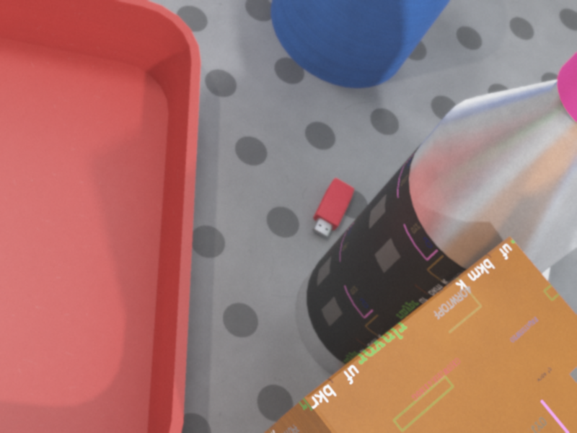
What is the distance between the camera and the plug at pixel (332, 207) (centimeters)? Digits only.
48.6

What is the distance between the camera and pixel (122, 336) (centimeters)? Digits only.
42.5

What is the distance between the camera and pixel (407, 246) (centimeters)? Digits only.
36.6

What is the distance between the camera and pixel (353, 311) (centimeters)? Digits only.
41.1

